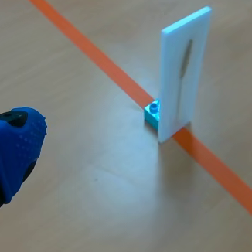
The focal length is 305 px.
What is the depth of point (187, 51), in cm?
24.5
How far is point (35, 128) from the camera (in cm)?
10.3
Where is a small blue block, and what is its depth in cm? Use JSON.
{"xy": [152, 113], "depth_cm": 32.5}
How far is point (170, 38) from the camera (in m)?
0.216
